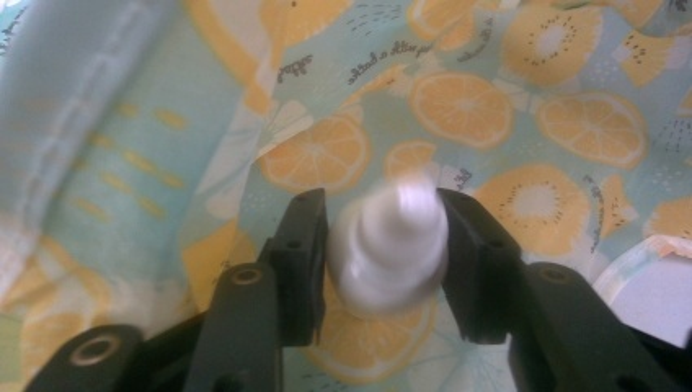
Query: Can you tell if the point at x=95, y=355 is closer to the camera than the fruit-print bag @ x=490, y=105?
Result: yep
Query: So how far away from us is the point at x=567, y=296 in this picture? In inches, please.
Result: 2.4
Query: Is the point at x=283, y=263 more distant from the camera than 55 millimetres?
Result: yep
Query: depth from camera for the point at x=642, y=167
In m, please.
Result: 0.156
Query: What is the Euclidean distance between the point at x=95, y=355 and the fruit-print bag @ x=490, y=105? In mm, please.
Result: 179
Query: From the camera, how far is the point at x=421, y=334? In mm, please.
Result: 123
